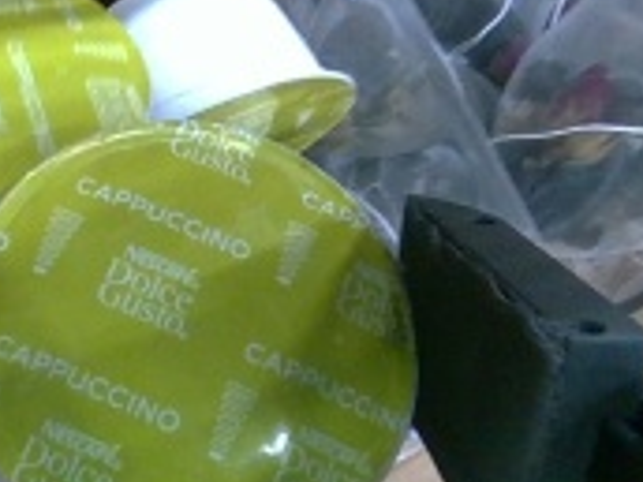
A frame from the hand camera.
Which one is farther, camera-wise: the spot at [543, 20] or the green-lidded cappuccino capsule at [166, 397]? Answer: spot at [543, 20]
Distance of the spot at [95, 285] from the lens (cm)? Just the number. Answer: 8.1
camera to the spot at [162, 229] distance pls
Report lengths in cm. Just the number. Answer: 8.6
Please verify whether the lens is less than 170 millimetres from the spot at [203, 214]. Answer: yes
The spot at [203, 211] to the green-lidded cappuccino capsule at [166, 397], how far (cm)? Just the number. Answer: 2.1
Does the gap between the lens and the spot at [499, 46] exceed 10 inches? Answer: no
